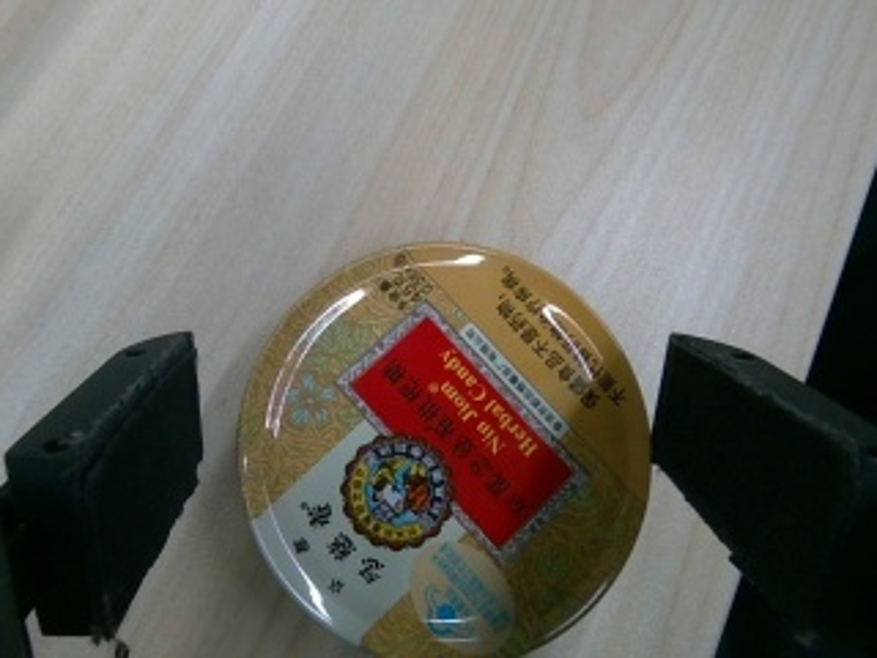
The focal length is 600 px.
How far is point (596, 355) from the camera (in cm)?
10.5
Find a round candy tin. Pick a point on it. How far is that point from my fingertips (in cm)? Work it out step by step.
Where the fingertips would meet: pixel (426, 368), depth ≈ 11.4 cm
Round candy tin: pixel (445, 429), depth ≈ 10.1 cm
Ahead = object depth − fingertip depth = 10.1 − 11.4 = -1.3 cm
Right of the fingertips ≈ 0.2 cm
Down from the fingertips ≈ 0.9 cm
Straight-line distance = √(ahead² + right² + down²) = √((-1.3)² + 0.2² + 0.9²) = 1.6 cm
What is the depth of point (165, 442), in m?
0.082
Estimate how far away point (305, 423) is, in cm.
9.9
